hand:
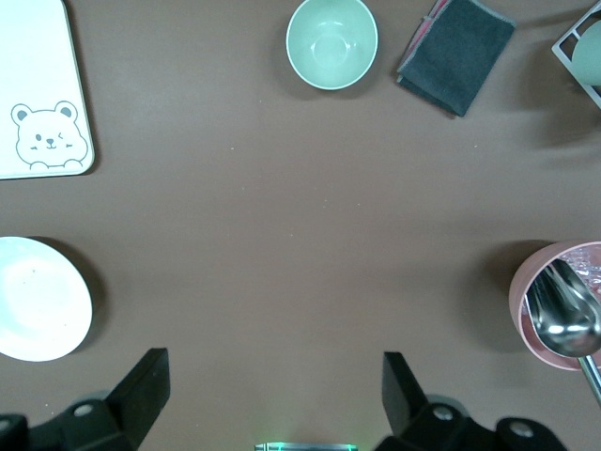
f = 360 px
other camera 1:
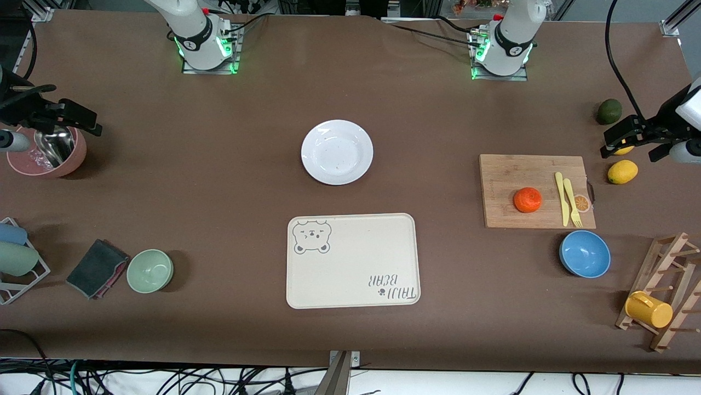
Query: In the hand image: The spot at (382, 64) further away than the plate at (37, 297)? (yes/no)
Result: No
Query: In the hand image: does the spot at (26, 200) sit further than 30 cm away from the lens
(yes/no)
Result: Yes
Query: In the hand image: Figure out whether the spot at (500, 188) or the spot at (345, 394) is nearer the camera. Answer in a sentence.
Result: Comparing how far the spot at (345, 394) and the spot at (500, 188) are from the camera, the nearer is the spot at (500, 188).
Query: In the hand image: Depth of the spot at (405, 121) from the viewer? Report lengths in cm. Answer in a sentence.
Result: The z-distance from the camera to the spot at (405, 121) is 55 cm.
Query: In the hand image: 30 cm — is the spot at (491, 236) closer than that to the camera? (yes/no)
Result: No
